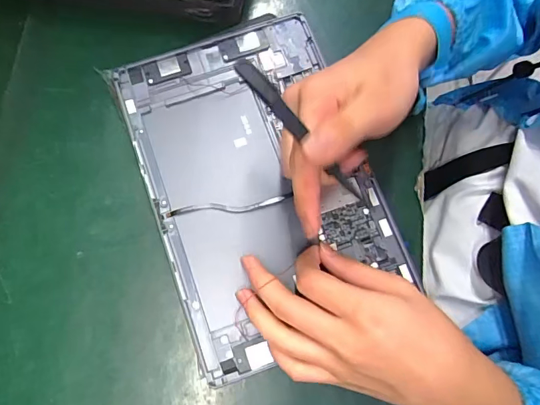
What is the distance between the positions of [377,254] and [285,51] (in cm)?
18.4

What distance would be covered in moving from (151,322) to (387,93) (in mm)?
230

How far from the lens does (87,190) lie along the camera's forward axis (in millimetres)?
336

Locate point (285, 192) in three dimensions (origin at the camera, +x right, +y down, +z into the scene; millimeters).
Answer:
(11, -8, 328)

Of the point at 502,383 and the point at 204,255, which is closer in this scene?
the point at 502,383

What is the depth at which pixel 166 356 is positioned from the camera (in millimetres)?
306

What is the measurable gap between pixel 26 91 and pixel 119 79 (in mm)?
86

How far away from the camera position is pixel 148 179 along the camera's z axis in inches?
12.79

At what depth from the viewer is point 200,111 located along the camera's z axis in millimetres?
344

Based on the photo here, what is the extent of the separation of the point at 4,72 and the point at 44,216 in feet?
0.456

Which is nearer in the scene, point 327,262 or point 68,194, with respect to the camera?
point 327,262

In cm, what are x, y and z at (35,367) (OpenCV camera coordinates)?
(-17.2, 12.1, 29.9)

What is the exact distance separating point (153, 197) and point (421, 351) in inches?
8.42

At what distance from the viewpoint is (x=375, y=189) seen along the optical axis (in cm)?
33.2

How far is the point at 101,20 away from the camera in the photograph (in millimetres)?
376

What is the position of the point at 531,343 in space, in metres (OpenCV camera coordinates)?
(0.217, 0.117, 0.356)

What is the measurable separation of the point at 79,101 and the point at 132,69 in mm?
57

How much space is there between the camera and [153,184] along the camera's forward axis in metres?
0.324

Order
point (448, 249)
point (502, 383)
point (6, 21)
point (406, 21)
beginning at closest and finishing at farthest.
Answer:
point (502, 383) < point (406, 21) < point (6, 21) < point (448, 249)

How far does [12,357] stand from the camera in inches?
11.79

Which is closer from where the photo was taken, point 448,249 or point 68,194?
point 68,194

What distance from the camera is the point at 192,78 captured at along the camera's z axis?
1.151 ft

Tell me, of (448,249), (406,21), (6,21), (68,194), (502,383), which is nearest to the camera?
(502,383)
